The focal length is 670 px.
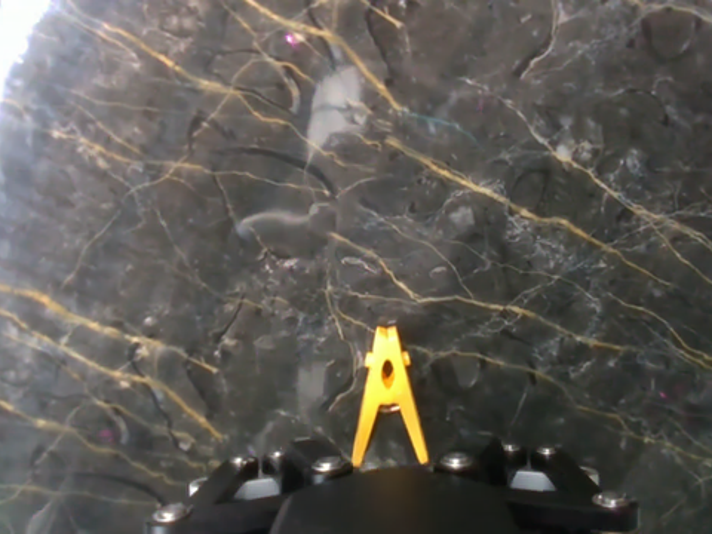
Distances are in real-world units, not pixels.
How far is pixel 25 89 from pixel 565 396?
0.231 metres

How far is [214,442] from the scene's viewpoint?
27.5 cm

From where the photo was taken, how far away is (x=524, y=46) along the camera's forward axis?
233 millimetres

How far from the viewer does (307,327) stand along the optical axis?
0.262 meters

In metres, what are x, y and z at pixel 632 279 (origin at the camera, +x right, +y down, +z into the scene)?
(0.107, 0.005, 0.253)

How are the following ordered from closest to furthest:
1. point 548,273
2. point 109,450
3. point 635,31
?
1. point 635,31
2. point 548,273
3. point 109,450

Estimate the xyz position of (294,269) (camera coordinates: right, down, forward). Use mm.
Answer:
(-23, 1, 256)

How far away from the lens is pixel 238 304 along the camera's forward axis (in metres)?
0.260

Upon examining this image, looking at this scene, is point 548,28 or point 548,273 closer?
point 548,28

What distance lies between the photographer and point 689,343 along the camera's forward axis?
25.9 cm

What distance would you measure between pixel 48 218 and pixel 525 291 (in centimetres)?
18.0

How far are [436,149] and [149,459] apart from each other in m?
0.168

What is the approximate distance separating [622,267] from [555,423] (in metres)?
0.069

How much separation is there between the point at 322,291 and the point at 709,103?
159 mm

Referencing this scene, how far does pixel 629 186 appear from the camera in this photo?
0.244m

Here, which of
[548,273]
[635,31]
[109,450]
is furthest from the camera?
[109,450]

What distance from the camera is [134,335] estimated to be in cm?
26.5

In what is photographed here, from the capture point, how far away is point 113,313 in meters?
0.263

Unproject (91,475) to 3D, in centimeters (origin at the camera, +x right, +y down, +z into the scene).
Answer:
(-10.6, 8.4, 28.0)

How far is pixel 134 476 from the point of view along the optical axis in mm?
280

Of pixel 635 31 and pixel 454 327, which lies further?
pixel 454 327

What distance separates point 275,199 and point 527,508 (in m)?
0.160
